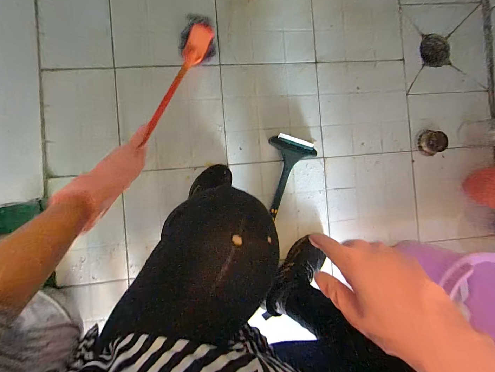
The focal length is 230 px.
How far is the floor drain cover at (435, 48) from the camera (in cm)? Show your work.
Opposite edges: (435, 33), (435, 67)
Physical span ≈ 11.6 cm
Span in the image = 67 − 33 = 34 px
Depth = focal length × physical span ÷ span in the image = 230 × 11.6 ÷ 34 = 78.5 cm
